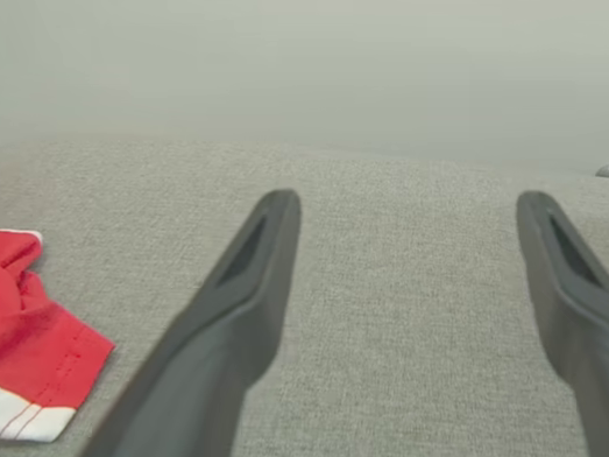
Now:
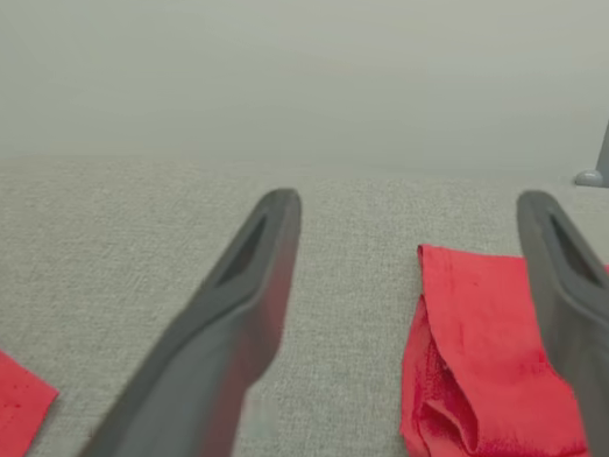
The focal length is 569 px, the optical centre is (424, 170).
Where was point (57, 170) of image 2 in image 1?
[104, 146]
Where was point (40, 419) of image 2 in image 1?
[98, 368]
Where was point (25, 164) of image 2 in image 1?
[73, 140]
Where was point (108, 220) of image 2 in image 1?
[154, 193]
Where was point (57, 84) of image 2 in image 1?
[98, 65]
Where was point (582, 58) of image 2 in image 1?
out of view
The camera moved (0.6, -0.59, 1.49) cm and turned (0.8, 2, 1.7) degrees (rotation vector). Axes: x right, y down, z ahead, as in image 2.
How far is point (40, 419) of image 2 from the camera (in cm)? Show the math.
Match in image 1: (98, 368)
Lens distortion: too large to triangulate
Estimated depth ≈ 21.8 cm
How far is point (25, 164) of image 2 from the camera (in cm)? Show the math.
Match in image 1: (73, 140)
Lens distortion: too large to triangulate
Estimated depth ≈ 43.0 cm
